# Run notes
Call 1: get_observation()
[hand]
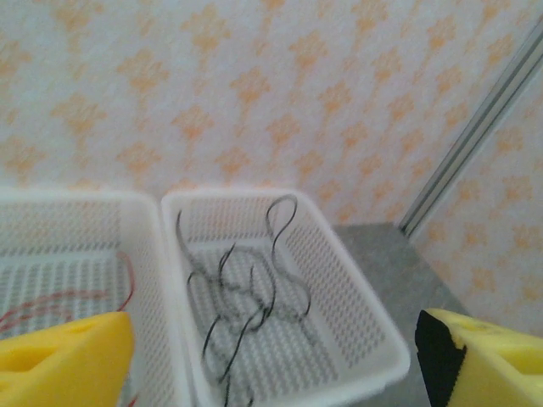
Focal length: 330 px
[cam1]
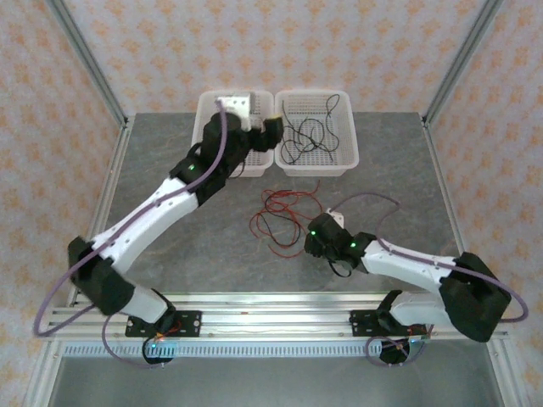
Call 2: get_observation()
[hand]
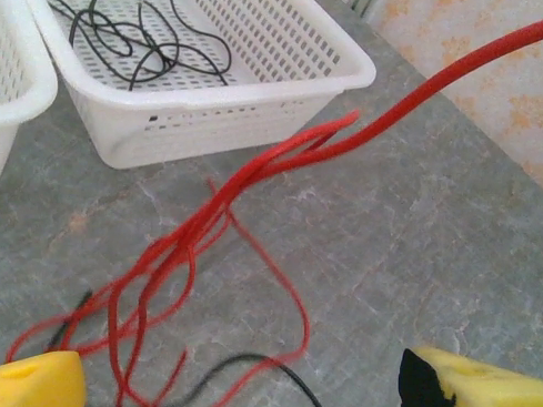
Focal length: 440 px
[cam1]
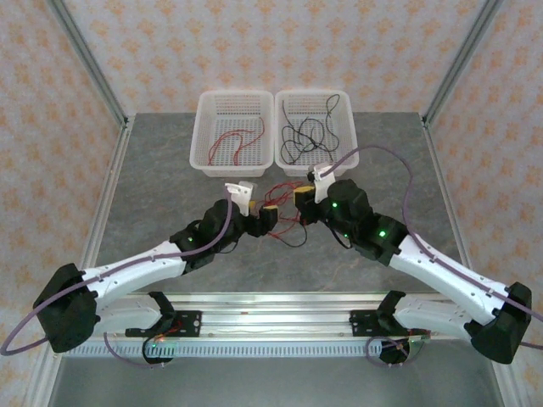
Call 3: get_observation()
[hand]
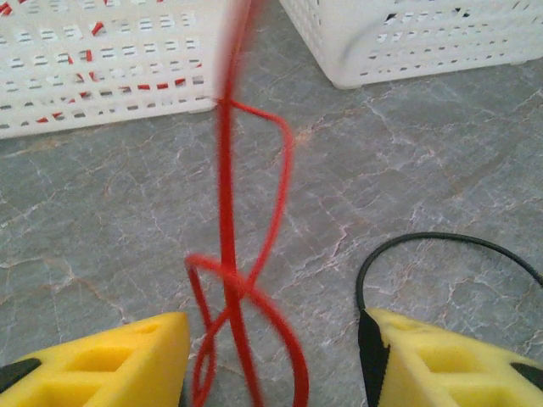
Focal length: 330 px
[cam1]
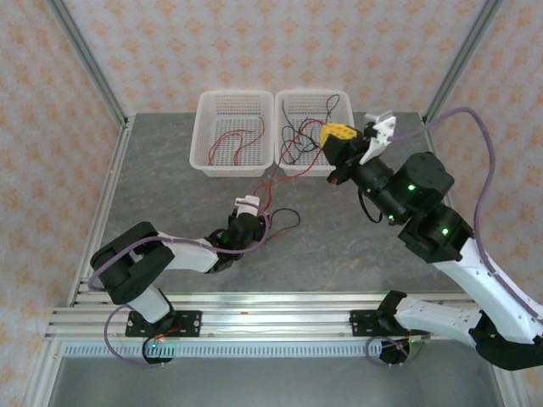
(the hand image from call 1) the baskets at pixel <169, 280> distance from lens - 39.9 cm
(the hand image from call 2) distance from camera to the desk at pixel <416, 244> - 42.6 cm
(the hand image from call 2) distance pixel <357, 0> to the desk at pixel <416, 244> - 53.8 cm
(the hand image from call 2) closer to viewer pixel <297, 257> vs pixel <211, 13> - Pixel <297, 257>
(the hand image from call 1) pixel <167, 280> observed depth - 39.8 cm
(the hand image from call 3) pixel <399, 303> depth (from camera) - 15.8 cm
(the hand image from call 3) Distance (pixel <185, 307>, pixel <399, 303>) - 10.0 cm
